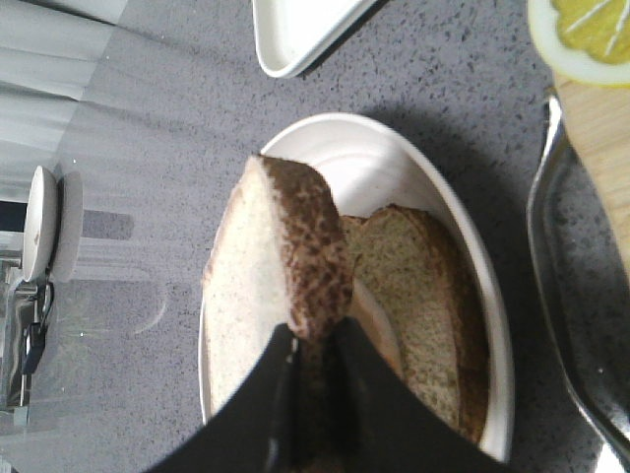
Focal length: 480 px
[request] Is the top bread slice located at (409, 263) on the left or right of the gripper as seen in the photo?
[reply] right
[request] How much reach is still needed along the approach axis to get level with the top bread slice located at (409, 263)?
[reply] about 5.1 centimetres
[request] Compute the left/right, up/down and forward/back components of the move to the yellow lemon located at (581, 36), in the hand frame.
[reply] right: 6.8 centimetres, up: 7.2 centimetres, forward: 4.0 centimetres
[request] Determine the left-right offset of the white tray located at (296, 30) from the fingertips.
[reply] left: 1.3 centimetres
[request] How much up-down offset separates the white tray located at (296, 30) from the TCP's approach line in the tool frame?
[reply] up: 7.8 centimetres
[request] What distance is the white tray located at (296, 30) from the camera at?
[reply] about 27.9 centimetres
